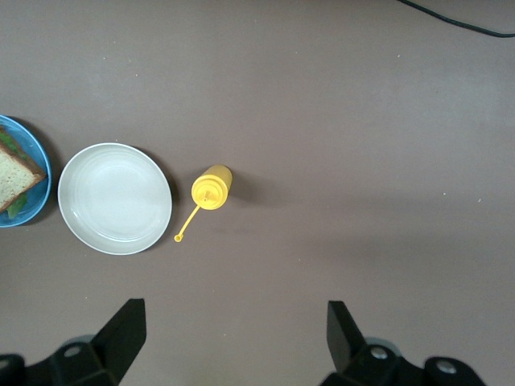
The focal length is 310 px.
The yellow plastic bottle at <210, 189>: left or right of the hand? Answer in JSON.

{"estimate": "left"}

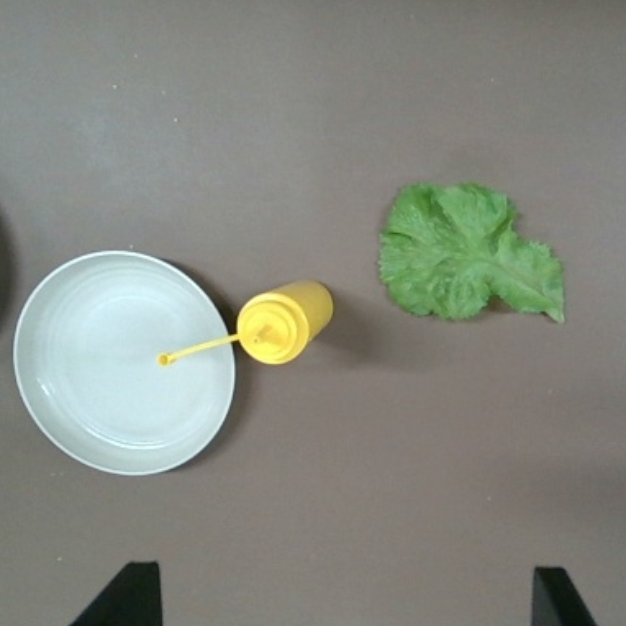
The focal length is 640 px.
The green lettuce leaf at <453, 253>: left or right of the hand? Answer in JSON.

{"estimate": "right"}

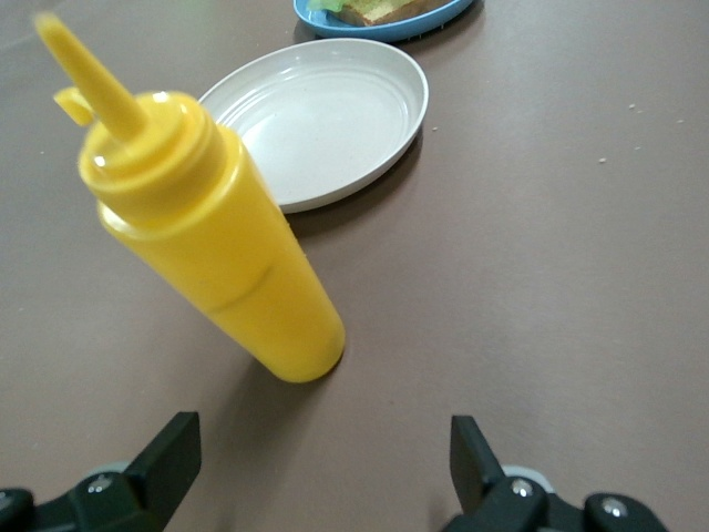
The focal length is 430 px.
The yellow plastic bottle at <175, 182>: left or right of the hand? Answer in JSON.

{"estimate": "left"}

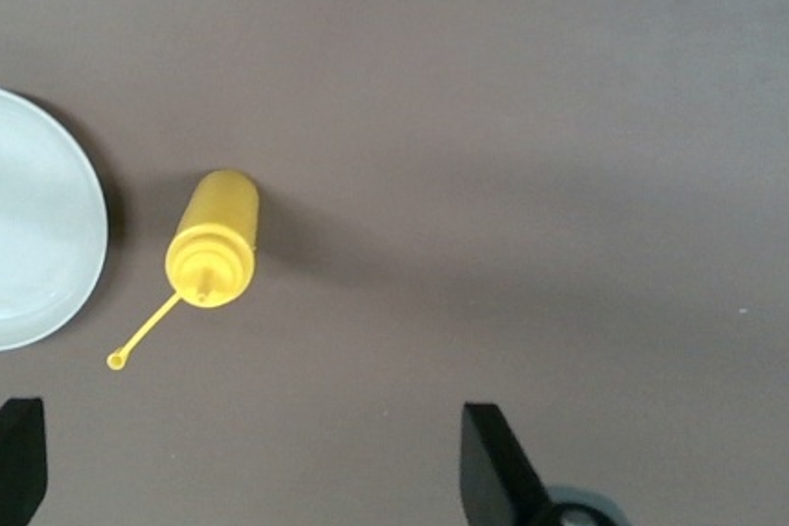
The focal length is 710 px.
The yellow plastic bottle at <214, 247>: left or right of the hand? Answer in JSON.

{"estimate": "left"}

